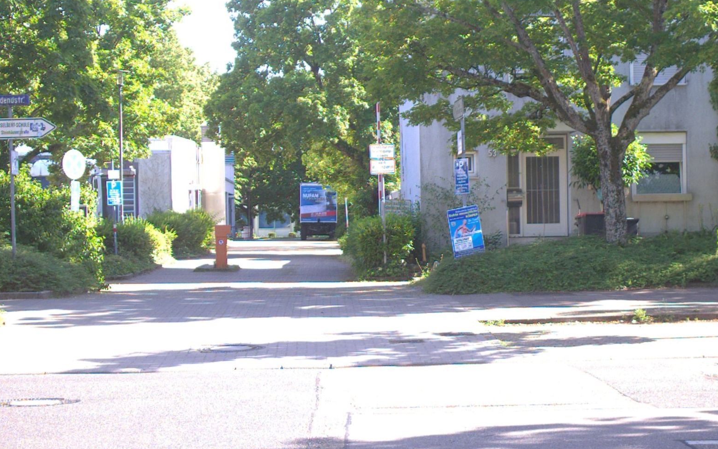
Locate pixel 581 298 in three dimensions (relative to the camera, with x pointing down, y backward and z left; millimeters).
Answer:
(1142, -24497, -3455)

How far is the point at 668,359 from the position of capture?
1682 centimetres

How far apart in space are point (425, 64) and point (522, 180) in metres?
8.06

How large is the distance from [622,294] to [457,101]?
8422 millimetres

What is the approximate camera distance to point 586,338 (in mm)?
19300

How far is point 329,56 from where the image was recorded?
202 feet

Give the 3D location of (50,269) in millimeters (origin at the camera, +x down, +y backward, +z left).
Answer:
(760, -26991, 5240)

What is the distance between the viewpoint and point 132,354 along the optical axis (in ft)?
59.7

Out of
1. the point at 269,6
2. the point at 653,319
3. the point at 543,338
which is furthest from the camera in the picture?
the point at 269,6

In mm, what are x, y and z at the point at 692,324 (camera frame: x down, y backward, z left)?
(1317, -20828, -4395)

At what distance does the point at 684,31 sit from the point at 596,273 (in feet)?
14.9

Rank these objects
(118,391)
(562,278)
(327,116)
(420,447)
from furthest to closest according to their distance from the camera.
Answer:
(327,116), (562,278), (118,391), (420,447)

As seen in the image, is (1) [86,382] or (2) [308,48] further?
(2) [308,48]

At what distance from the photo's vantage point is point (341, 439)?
10627mm

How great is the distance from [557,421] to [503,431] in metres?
0.67

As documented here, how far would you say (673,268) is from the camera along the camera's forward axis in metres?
26.6

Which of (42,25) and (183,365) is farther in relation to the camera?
(42,25)

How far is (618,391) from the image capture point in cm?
1351

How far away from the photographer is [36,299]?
84.7 ft

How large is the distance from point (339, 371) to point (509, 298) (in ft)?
28.6

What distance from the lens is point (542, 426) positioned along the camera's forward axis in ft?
36.2

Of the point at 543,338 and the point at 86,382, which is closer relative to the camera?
the point at 86,382

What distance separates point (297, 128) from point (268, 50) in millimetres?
4671
